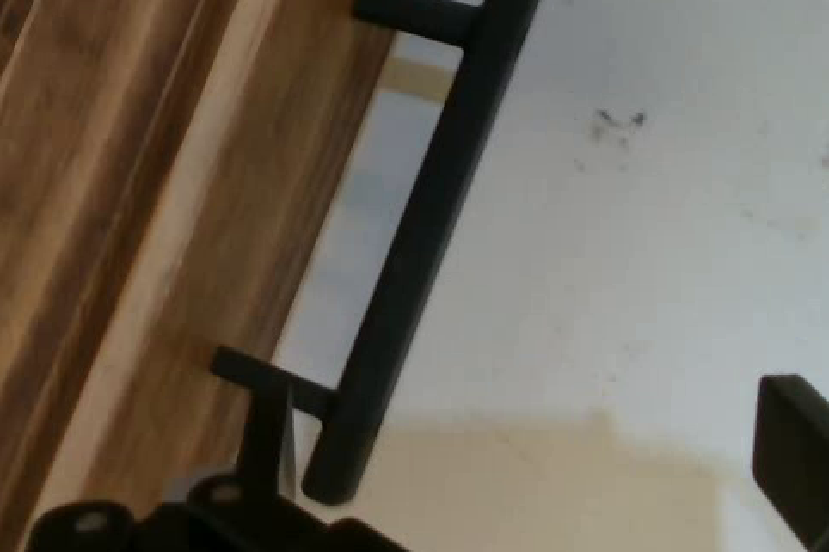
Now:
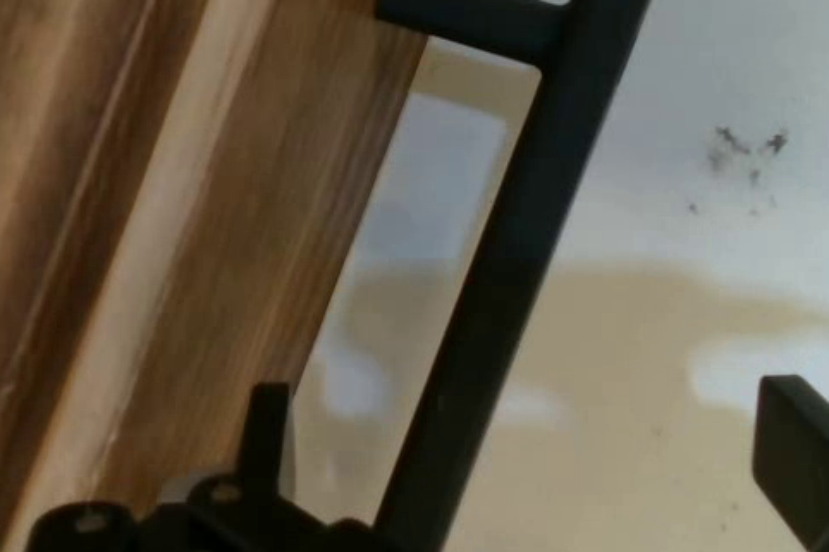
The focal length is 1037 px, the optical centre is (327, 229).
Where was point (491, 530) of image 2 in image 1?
[436, 405]
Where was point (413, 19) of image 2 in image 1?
[378, 17]
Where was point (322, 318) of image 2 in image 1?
[310, 252]
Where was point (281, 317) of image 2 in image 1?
[282, 231]
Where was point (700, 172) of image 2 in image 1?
[585, 141]
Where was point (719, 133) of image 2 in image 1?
[599, 113]
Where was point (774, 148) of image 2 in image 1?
[638, 123]
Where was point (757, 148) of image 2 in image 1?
[625, 123]
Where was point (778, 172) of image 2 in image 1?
[641, 140]
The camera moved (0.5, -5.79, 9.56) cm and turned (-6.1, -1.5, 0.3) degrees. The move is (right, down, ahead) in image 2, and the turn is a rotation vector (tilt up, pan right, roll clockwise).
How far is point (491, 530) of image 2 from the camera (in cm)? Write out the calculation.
In image 1: (436, 405)
Lens distortion: small
With the camera's turn undone = (436, 405) rotated by (6.1, 1.5, -0.3) degrees = (463, 293)
Parallax in y = 293 - 530 = -237 px
Pixels from centre = 293 - 229 = 64 px
Depth = (focal length × move down - pixels from centre × move ahead) / parallax = (1037 × (-5.79) - 64 × 9.56) / (-237) = (-6004.23 - 611.84) / (-237) = -6616.07 / (-237) = 27.9 cm
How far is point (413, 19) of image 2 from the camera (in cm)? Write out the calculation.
In image 1: (378, 17)
Lens distortion: small
With the camera's turn undone = (378, 17) rotated by (6.1, 1.5, -0.3) degrees = (406, -102)
Parallax in y = -102 - 19 = -121 px
Pixels from centre = -102 - 229 = -331 px
Depth = (focal length × move down - pixels from centre × move ahead) / parallax = (1037 × (-5.79) - (-331) × 9.56) / (-121) = (-6004.23 - (-3164.36)) / (-121) = -2839.87 / (-121) = 23.5 cm
